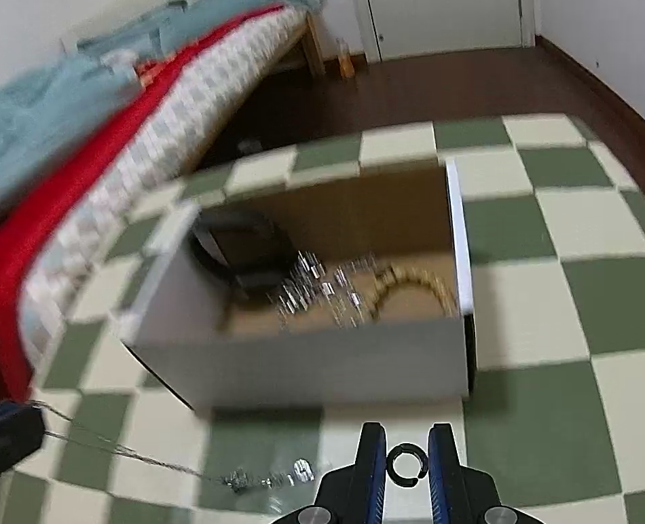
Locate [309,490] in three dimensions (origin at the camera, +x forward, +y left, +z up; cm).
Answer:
(18.6, 1.0, -11.1)

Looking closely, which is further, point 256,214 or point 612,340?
point 256,214

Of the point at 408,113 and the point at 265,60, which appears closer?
the point at 265,60

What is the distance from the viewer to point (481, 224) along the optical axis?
287mm

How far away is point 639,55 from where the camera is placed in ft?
2.98

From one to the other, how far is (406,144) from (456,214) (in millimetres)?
228

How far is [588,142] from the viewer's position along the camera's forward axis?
33.5 centimetres

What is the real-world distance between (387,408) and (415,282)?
0.283 feet

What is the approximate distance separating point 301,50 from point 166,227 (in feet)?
6.54

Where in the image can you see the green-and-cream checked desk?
[613, 398]

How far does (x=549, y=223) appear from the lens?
0.884 ft

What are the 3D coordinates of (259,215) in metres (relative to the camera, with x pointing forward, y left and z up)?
(0.274, 0.042, 0.031)

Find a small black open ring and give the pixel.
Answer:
(407,463)

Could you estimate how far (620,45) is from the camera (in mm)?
1014

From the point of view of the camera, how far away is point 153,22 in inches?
72.11

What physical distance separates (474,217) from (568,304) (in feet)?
0.34

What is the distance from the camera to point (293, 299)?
11.09 inches

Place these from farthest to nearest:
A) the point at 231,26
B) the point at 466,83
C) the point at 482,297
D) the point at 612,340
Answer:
the point at 466,83 → the point at 231,26 → the point at 482,297 → the point at 612,340

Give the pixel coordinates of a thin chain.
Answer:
(151, 460)

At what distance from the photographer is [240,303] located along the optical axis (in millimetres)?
298
